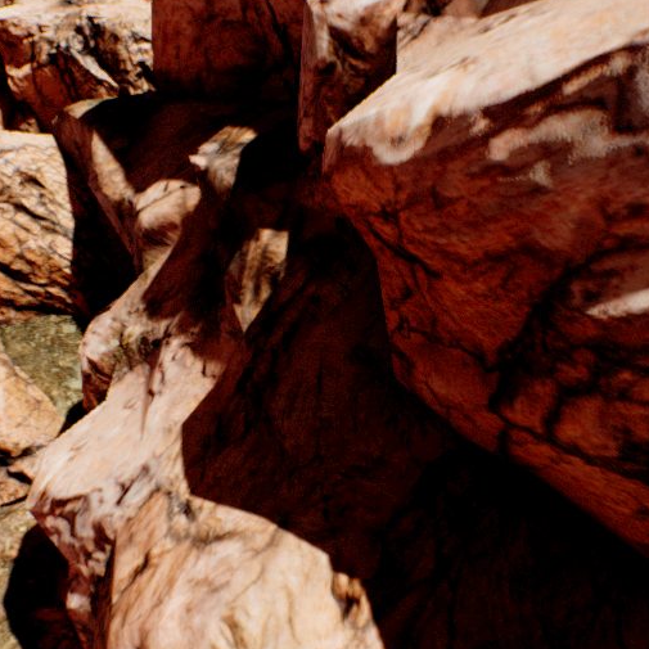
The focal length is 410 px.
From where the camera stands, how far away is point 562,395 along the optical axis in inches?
232

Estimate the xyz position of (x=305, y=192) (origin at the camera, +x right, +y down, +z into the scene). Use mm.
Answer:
(-539, -3835, 12110)

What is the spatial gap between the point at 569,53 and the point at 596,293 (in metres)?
3.08

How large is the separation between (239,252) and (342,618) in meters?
9.81

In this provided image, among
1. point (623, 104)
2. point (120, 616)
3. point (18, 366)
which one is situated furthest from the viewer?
point (18, 366)

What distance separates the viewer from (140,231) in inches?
711

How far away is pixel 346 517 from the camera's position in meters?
8.61

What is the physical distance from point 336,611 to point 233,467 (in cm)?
436

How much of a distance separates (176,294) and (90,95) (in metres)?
18.1

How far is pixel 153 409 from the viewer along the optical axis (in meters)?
13.8

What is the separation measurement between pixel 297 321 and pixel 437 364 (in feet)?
14.8

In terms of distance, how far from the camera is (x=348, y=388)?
1024 centimetres

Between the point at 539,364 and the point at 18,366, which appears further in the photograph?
the point at 18,366

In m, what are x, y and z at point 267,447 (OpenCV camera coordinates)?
(-1.44, 3.19, 10.60)

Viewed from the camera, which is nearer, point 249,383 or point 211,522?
point 211,522

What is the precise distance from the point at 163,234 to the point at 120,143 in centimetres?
800

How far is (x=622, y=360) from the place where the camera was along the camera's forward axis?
4708 mm

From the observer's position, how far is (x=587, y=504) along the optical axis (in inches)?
269

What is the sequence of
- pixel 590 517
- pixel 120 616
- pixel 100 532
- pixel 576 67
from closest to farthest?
1. pixel 576 67
2. pixel 590 517
3. pixel 120 616
4. pixel 100 532

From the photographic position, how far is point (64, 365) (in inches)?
962

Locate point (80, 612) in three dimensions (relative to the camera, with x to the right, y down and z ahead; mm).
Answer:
(-6966, 8267, 11981)

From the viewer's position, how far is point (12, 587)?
18.3m

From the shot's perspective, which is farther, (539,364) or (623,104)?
(539,364)
